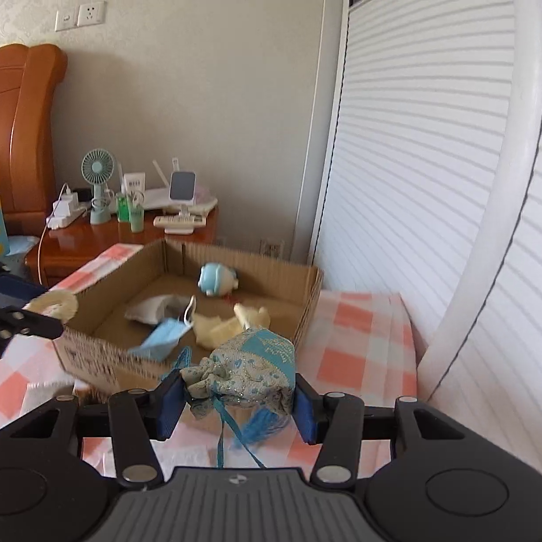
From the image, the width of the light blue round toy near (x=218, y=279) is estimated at 5.4 cm.
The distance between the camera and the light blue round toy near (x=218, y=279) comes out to 45.0 cm.
